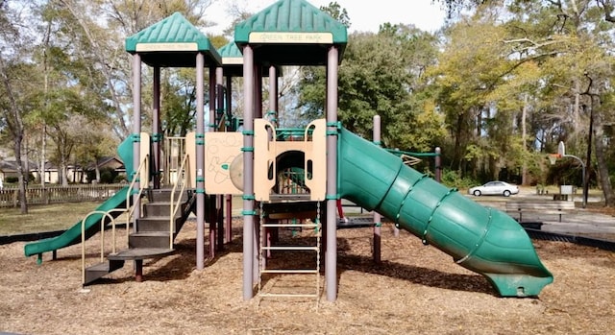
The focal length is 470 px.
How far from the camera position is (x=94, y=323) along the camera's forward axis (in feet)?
18.7

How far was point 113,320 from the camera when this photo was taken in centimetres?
584

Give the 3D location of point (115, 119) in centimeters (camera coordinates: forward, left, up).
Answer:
(3559, 1443, 362)

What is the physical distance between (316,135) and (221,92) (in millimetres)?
4271

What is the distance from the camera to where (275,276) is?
8.12m

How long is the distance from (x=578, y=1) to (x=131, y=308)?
25691 mm

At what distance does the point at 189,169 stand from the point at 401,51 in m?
35.3

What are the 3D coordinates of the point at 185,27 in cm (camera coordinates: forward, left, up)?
(879, 226, 261)

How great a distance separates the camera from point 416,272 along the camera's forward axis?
8.77 meters

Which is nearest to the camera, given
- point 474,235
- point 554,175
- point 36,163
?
point 474,235

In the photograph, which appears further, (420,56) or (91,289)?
(420,56)

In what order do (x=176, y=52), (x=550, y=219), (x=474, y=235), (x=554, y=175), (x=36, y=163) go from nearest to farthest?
(x=474, y=235)
(x=176, y=52)
(x=550, y=219)
(x=554, y=175)
(x=36, y=163)

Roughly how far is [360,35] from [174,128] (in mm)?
17322

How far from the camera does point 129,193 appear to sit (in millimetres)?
7883

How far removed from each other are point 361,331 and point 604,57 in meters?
19.0

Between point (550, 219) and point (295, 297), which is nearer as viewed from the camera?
point (295, 297)

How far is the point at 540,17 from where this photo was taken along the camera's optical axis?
85.1ft

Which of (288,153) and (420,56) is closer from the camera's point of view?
(288,153)

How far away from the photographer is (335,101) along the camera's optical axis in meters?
6.67

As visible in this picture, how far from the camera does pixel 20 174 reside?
2134 cm

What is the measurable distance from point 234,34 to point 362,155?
2.51 m

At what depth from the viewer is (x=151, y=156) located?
923 cm

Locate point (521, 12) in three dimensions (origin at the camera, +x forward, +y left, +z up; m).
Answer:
(23.44, -10.60, 7.67)
